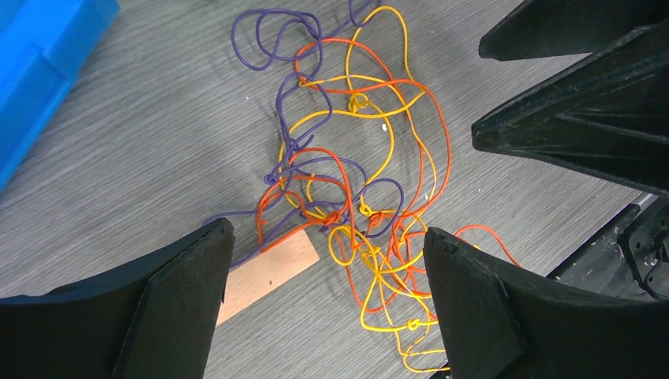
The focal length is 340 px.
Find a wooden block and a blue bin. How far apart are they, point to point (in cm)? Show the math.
Wooden block: pixel (256, 278), depth: about 20.8 cm
Blue bin: pixel (52, 29), depth: about 13.5 cm
Gap across the image: about 13.5 cm
Depth gap = 20.8 - 13.5 = 7.3 cm
Distance = sqrt(gap across the image^2 + depth gap^2) = sqrt(13.5^2 + 7.3^2) = 15.3 cm
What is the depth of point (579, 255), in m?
0.316
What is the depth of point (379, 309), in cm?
24.8
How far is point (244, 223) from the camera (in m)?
0.218
